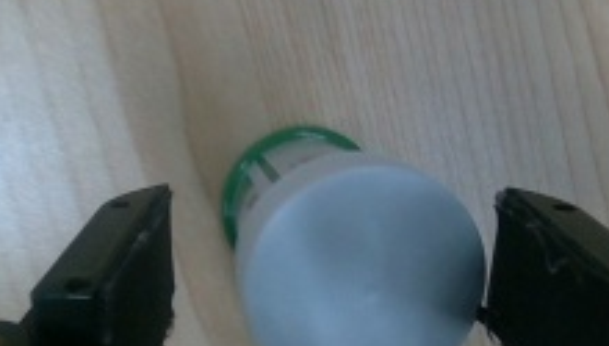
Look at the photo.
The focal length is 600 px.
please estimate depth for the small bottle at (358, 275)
Looks like 9.6 cm.
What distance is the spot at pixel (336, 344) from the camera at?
9.8 cm from the camera.
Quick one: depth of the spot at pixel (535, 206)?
Somewhere near 9.1 cm.
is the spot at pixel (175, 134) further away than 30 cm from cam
No
